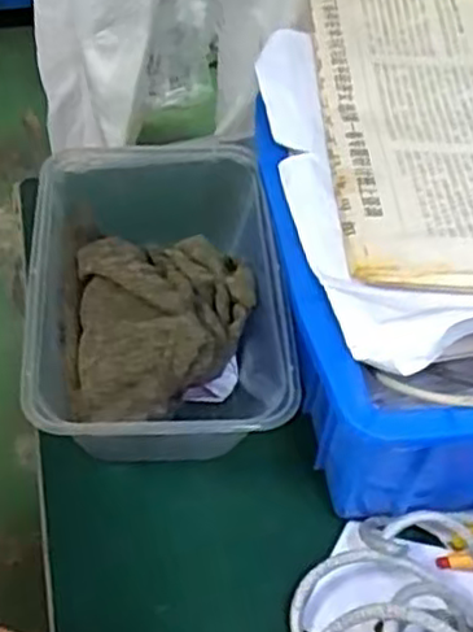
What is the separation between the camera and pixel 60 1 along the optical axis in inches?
47.30

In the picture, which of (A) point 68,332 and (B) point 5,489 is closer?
(A) point 68,332

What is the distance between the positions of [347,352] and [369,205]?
0.235ft

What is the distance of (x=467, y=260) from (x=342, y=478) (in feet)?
0.332

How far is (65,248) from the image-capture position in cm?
38.8

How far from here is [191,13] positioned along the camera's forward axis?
1.570m

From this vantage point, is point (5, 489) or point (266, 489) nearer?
point (266, 489)

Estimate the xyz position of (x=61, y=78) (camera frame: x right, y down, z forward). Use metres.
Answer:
(-0.286, -0.387, 1.302)

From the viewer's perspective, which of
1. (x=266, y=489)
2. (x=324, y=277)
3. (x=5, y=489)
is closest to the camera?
(x=324, y=277)

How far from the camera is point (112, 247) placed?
0.376 meters

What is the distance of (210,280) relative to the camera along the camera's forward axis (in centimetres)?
36.5

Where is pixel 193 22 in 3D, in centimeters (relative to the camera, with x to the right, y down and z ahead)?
(-8.6, -57.7, 159.5)

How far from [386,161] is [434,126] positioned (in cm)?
3.6

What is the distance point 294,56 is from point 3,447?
0.846 metres

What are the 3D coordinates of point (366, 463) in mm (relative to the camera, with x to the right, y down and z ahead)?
(52, 60, 339)

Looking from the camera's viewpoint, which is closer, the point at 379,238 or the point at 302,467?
the point at 379,238

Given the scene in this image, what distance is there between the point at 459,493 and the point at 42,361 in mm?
183

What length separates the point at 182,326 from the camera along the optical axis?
1.087 feet

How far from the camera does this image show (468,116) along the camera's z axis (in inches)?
14.89

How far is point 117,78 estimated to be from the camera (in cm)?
122.9

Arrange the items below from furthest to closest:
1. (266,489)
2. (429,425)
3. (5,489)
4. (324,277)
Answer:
(5,489), (266,489), (324,277), (429,425)

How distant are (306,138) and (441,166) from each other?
0.193ft

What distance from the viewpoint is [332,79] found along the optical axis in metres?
0.380
